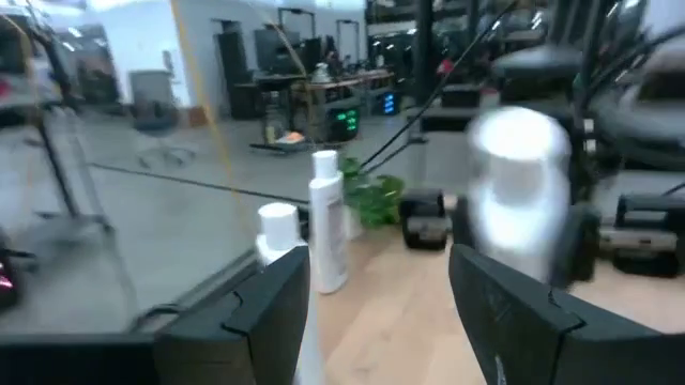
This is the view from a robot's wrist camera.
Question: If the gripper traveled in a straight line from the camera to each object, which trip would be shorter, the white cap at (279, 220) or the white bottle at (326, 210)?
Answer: the white cap

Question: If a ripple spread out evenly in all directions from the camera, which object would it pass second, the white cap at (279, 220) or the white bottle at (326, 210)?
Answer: the white bottle

